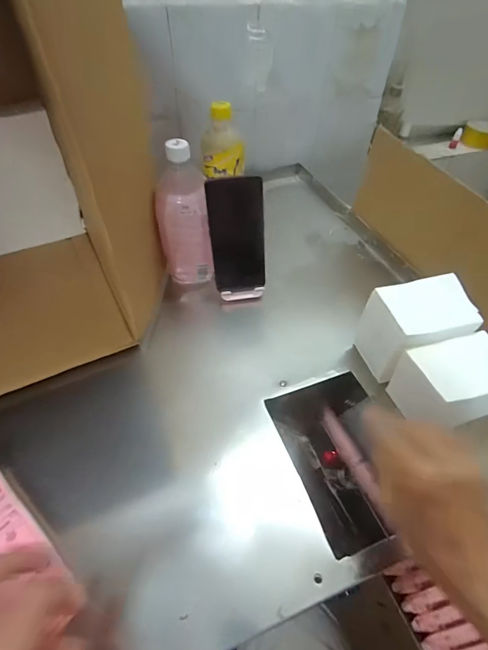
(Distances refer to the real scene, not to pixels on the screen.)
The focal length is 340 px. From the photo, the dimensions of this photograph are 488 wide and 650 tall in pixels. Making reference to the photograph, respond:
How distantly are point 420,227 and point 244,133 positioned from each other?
16.12 inches

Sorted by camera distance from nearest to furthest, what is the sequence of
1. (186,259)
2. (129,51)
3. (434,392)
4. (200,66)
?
(434,392)
(129,51)
(186,259)
(200,66)

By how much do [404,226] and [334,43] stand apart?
15.15 inches

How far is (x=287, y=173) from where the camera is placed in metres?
0.773

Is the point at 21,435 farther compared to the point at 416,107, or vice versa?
the point at 416,107

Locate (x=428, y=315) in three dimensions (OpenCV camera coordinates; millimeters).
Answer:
(203, -10, 371)

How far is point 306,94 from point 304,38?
9.0 centimetres

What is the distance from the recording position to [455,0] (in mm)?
730

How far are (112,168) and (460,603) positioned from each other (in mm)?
485

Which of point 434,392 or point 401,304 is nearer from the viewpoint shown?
point 434,392

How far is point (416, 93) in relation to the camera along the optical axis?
2.878ft

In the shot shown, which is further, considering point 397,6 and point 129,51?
point 397,6

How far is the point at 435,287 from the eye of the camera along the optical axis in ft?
1.277

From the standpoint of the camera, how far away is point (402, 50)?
0.803m

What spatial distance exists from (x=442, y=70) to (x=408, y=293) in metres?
0.804

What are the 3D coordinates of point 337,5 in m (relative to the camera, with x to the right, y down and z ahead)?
(0.160, -0.547, 0.579)

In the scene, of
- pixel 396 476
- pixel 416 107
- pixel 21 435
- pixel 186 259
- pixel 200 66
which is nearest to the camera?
pixel 396 476

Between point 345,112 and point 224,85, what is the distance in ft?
0.916

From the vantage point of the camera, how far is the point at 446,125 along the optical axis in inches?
36.73

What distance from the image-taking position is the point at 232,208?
45.0 cm

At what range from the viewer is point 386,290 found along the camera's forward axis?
383 mm

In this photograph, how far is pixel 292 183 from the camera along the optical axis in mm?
783

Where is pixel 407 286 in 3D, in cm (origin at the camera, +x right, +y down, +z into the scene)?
(18.8, -4.4, 38.9)
